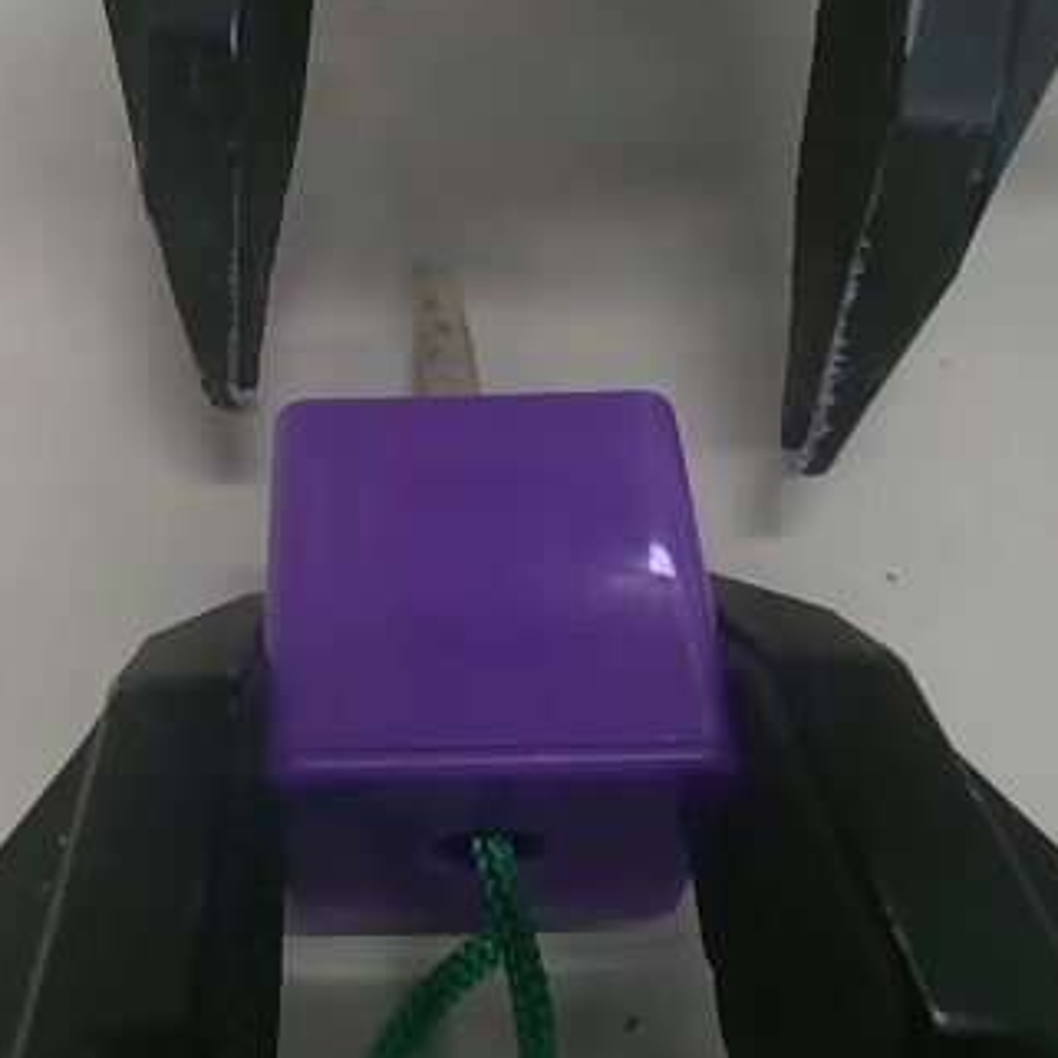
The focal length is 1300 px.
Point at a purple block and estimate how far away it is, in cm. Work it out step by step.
Position in the image: (496, 657)
Edges: (271, 670), (719, 655)
Size in the image = √((719 − 271)² + (670 − 655)²) = 448 px
Real size ≈ 2.7 cm
Depth = focal length × real size / size in the image = 1300 × 2.7 / 448 = 7.8 cm
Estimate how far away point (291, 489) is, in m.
0.086
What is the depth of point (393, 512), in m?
0.085
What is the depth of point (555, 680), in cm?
7.8
